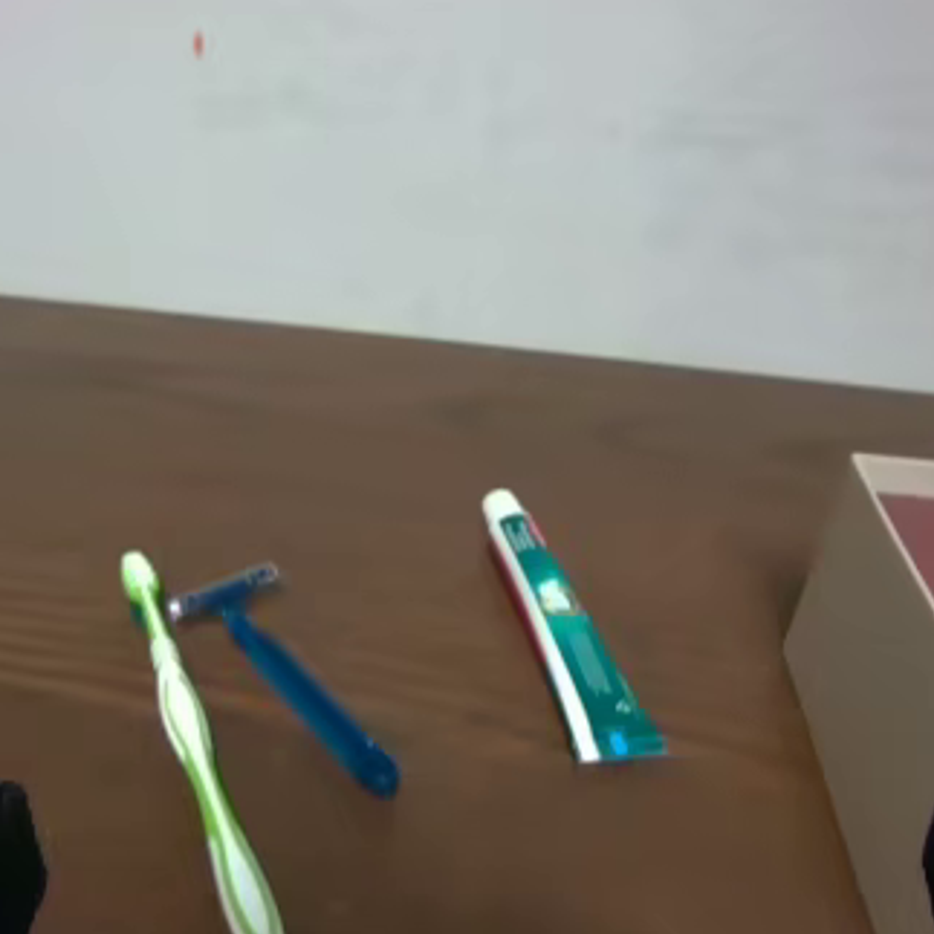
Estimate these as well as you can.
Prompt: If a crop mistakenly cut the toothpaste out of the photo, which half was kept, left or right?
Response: left

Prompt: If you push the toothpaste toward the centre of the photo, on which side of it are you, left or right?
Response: right

